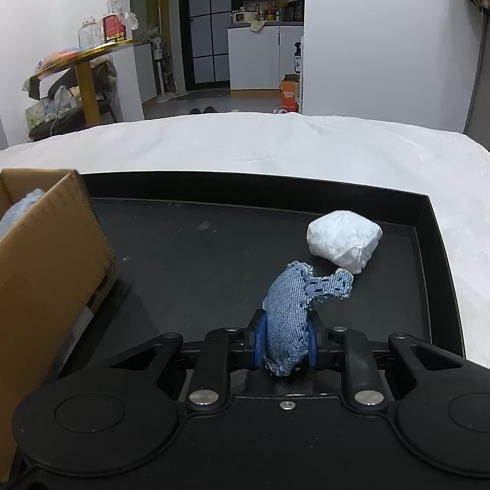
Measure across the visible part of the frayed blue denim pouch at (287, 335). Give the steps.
Actual size ≈ 5.0 cm
Endpoints: (269, 371), (317, 276)
Size in pixels = √((317 − 269)² + (371 − 276)²) = 106 px
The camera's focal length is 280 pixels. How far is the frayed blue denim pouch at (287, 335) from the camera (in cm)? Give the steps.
Distance = focal length × actual size / size in pixels = 280 × 5.0 / 106 = 13.2 cm
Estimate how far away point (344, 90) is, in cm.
112.1
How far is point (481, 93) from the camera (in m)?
0.91
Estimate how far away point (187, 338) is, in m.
0.15
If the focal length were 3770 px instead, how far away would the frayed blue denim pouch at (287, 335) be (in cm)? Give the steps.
Distance = focal length × actual size / size in pixels = 3770 × 5.0 / 106 = 177.8 cm
